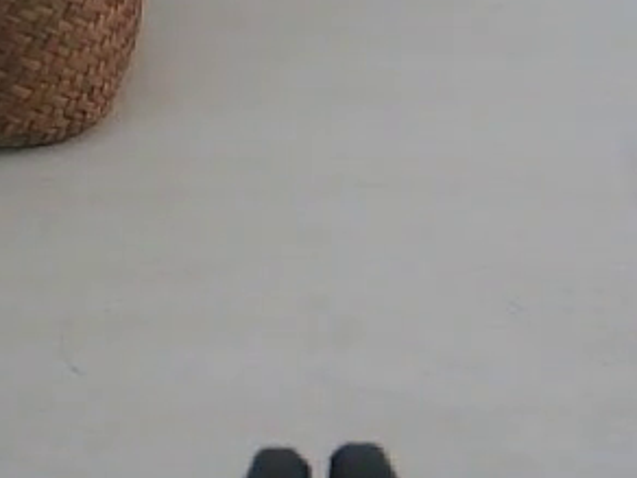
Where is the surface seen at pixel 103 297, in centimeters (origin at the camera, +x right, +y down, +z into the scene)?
(-8.2, 2.2, 41.1)

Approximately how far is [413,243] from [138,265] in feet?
0.36

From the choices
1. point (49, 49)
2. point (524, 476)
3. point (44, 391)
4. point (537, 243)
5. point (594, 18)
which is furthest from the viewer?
point (594, 18)

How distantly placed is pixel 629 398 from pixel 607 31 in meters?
0.29

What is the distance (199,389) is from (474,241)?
0.13 meters

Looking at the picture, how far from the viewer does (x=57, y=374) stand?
37.7 cm

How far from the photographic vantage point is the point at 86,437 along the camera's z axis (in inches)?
13.79

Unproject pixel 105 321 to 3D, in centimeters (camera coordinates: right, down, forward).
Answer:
(-7.9, 3.1, 39.9)

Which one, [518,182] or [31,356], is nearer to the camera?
[31,356]

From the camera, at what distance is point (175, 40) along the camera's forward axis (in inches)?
23.60

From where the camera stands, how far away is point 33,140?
0.50 meters

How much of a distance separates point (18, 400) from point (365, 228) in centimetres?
15.4

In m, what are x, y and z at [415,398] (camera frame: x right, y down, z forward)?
(0.032, 0.053, 0.358)

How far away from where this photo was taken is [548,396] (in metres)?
0.36

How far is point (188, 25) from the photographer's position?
615 mm

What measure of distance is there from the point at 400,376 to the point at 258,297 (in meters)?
0.07

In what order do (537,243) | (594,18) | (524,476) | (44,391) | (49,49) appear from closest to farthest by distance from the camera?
(524,476), (44,391), (537,243), (49,49), (594,18)

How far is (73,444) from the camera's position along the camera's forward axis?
34.9 centimetres

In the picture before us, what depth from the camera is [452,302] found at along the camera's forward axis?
1.310 ft

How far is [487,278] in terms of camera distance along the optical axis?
1.347 feet

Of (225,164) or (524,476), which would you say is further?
(225,164)

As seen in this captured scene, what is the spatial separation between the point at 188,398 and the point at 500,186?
175mm

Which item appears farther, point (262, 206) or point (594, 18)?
point (594, 18)
